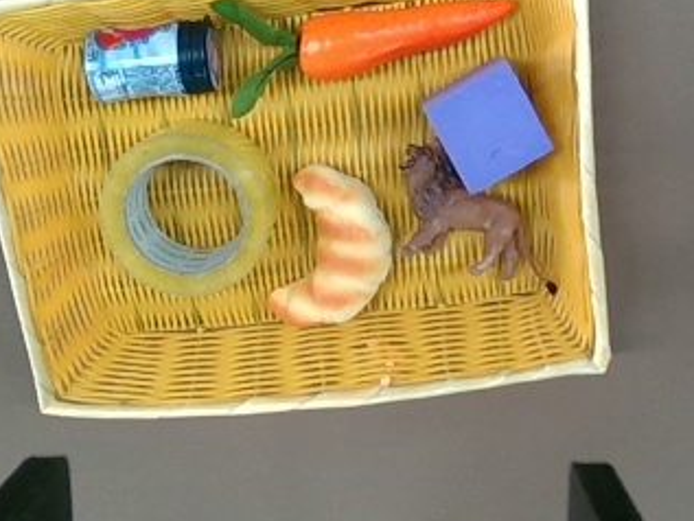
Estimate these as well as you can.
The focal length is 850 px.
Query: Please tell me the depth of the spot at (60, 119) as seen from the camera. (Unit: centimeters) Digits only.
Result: 59.2
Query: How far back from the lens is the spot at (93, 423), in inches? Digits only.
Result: 26.5
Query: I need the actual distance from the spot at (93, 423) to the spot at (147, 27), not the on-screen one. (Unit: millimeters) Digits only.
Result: 314
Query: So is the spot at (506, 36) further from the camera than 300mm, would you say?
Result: yes
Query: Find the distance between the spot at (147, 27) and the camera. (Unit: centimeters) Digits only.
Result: 53.4
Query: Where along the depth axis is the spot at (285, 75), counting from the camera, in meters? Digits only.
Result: 0.571
